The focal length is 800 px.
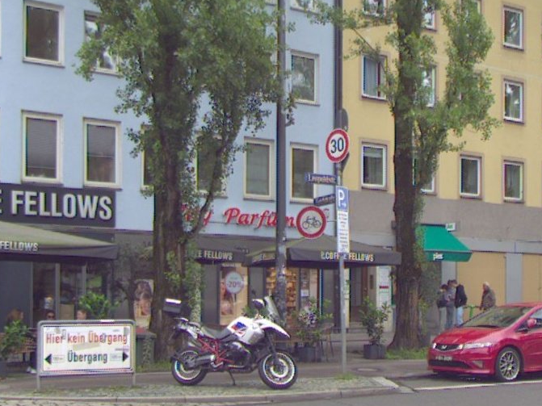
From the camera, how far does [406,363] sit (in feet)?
52.3

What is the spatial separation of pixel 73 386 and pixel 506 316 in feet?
26.4

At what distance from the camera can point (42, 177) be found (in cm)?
2177

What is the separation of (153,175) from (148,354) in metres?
3.55

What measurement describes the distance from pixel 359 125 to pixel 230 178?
17.6ft

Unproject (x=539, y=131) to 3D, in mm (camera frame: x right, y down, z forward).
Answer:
(10637, -2666, 31888)

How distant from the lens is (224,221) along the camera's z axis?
24478 millimetres

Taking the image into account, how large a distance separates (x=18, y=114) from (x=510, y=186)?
19.0m

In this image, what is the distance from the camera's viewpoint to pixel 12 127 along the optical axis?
21494 millimetres

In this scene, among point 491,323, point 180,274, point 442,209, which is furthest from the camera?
point 442,209

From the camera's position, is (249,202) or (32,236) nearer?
(32,236)

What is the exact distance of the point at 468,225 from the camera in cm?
2958

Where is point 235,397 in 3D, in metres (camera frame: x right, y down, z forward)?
(-0.52, 2.74, 11.45)

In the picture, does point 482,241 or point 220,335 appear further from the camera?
point 482,241

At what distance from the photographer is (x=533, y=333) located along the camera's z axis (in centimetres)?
1491

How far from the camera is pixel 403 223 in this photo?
801 inches

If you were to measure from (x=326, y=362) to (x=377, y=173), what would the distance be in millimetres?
13311

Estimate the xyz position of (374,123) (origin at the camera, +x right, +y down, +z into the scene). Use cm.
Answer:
(356, -260, 2773)

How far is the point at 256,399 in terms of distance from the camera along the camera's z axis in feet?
36.1

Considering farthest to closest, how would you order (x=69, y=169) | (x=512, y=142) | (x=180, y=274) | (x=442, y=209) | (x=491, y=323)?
1. (x=512, y=142)
2. (x=442, y=209)
3. (x=69, y=169)
4. (x=180, y=274)
5. (x=491, y=323)

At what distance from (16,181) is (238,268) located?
7.13 meters

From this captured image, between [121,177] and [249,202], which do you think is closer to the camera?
[121,177]

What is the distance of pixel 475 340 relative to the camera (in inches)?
566
